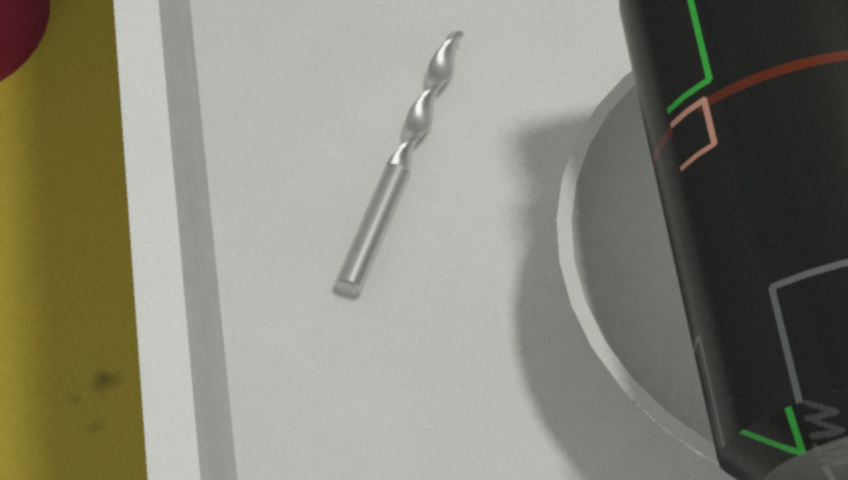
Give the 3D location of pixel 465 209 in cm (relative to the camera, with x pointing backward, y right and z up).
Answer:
(-40.0, 0.9, 0.7)

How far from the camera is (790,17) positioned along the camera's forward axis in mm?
306

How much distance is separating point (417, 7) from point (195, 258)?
0.15 metres

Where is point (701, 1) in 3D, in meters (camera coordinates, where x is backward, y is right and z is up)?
(-0.315, 0.049, 0.042)

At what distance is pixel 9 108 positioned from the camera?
416 millimetres

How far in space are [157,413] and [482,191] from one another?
169mm

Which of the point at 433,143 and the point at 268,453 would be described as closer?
the point at 268,453

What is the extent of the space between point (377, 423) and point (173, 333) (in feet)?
0.42

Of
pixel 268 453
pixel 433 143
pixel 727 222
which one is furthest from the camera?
pixel 433 143

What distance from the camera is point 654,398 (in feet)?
1.15

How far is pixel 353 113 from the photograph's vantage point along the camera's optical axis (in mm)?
413

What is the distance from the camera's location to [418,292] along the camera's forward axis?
0.39 meters

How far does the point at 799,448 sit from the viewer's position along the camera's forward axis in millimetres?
289

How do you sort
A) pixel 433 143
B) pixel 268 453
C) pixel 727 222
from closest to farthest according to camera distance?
1. pixel 727 222
2. pixel 268 453
3. pixel 433 143

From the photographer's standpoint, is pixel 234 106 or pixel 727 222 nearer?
pixel 727 222

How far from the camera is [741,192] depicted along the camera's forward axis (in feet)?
0.99

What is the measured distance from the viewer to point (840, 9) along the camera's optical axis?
305mm

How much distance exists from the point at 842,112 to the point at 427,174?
128 mm

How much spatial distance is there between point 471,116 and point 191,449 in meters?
0.18

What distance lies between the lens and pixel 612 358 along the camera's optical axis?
0.34 m

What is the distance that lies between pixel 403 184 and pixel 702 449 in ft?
0.33

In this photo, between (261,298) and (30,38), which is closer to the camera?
(261,298)

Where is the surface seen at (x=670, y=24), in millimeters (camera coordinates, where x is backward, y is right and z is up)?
(-320, 45, 39)
